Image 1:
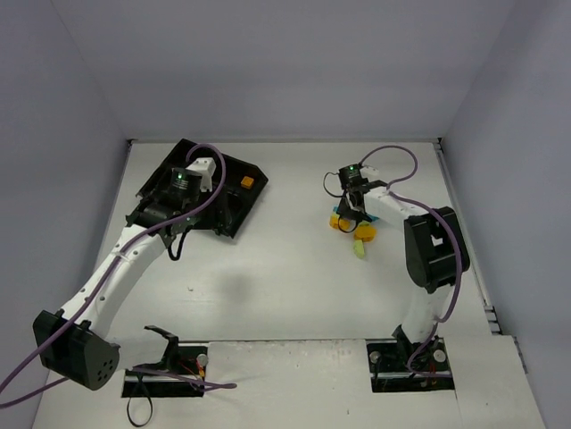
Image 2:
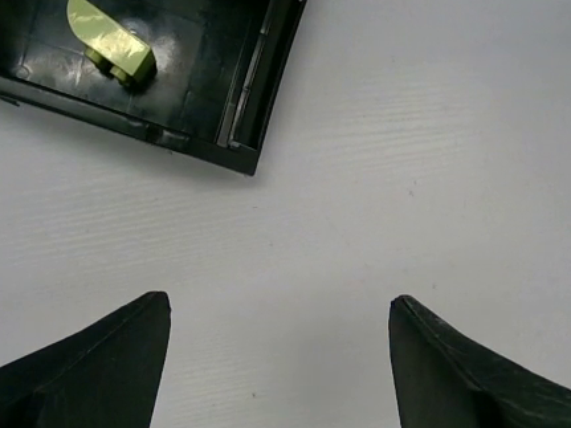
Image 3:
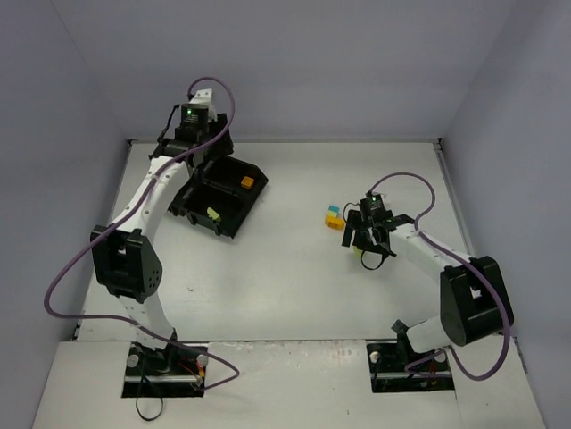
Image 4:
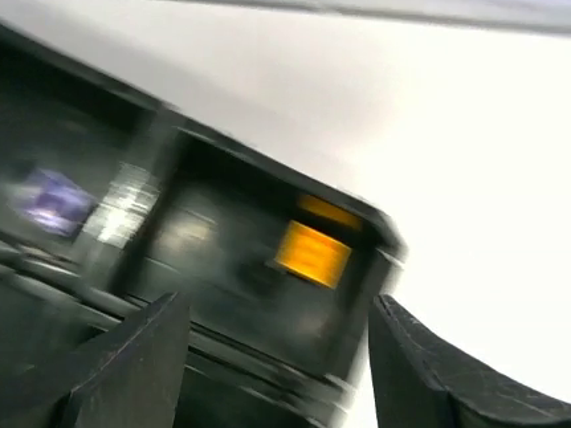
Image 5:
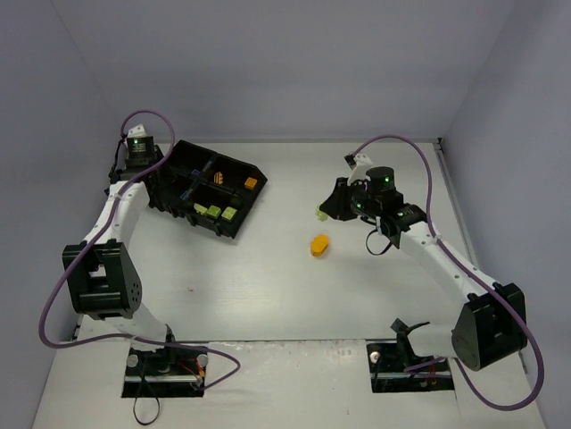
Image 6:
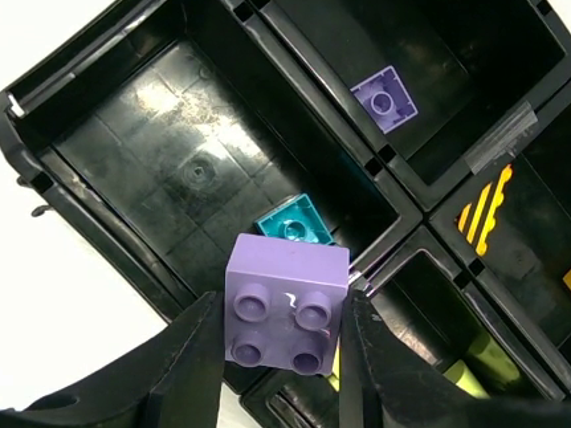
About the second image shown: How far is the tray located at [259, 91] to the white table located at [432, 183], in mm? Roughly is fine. My estimate is 138mm.
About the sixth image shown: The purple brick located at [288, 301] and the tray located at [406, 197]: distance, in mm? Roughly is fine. Approximately 127mm.
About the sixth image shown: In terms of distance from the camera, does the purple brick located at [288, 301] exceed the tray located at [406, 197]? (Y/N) N
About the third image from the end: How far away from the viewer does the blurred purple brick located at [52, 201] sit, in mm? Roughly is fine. Somewhere near 353mm.
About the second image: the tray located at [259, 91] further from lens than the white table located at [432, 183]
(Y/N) N
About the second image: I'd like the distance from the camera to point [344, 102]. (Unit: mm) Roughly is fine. Roughly 338mm.
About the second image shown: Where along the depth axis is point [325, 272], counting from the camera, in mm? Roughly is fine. Close to 343mm.
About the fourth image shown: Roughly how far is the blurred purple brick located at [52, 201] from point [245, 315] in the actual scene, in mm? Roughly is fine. The distance is about 153mm.
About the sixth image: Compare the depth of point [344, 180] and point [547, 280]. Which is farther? The farther one is point [547, 280].
